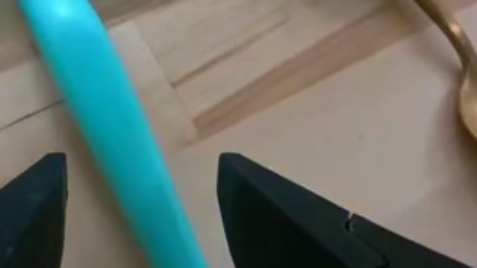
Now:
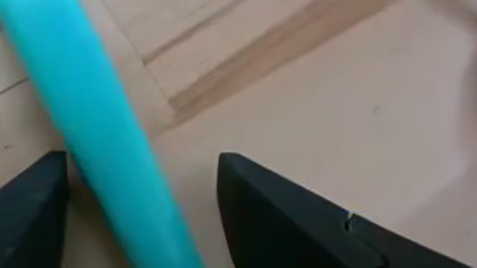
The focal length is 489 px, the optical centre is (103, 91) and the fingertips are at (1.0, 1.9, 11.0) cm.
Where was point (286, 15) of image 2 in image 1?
[293, 53]
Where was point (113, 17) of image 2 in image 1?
[148, 45]
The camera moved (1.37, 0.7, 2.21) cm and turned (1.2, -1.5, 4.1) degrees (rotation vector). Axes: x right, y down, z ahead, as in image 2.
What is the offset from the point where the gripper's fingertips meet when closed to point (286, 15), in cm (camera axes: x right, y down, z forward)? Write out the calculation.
Match in image 1: (293, 53)
Lens distortion: small
With the camera's turn undone = (293, 53) rotated by (-1.2, 1.5, -4.1) degrees = (305, 49)
Disparity in y = 49 - 15 = 34 px
Pixels from centre = 49 - 91 = -42 px
Depth = (focal length · move down - pixels from centre · move ahead) / disparity = (489 · 0.7 - (-42) · 2.21) / 34 = (342.3 - (-92.82)) / 34 = 435.12 / 34 = 12.8 cm
Right of the camera = (x - centre x) · depth / focal length = (286 - 103) · 12.8 / 489 = 4.8 cm
Down from the camera = (y - centre y) · depth / focal length = (15 - 91) · 12.8 / 489 = -2.0 cm
From the fingertips = (right, down, depth) - fingertips = (4.8, -2.0, 12.8) - (1.0, 1.9, 11.0) = (3.8, -3.9, 1.8) cm
Between the fingers? no
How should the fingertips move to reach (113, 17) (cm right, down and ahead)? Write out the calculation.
Match in image 1: (148, 45)
Lens distortion: small
With the camera's turn undone = (148, 45) rotated by (-1.2, 1.5, -4.1) degrees = (158, 52)
Disparity in x = 158 - 113 = 45 px
Pixels from centre = 158 - 103 = 55 px
Depth = (focal length · move right - pixels from centre · move ahead) / disparity = (489 · 1.37 - 55 · 2.21) / 45 = (669.93 - 121.55) / 45 = 548.38 / 45 = 12.2 cm
Right of the camera = (x - centre x) · depth / focal length = (113 - 103) · 12.2 / 489 = 0.2 cm
Down from the camera = (y - centre y) · depth / focal length = (17 - 91) · 12.2 / 489 = -1.8 cm
From the fingertips = (right, down, depth) - fingertips = (0.2, -1.8, 12.2) - (1.0, 1.9, 11.0) = (-0.8, -3.7, 1.2) cm
Between the fingers? no
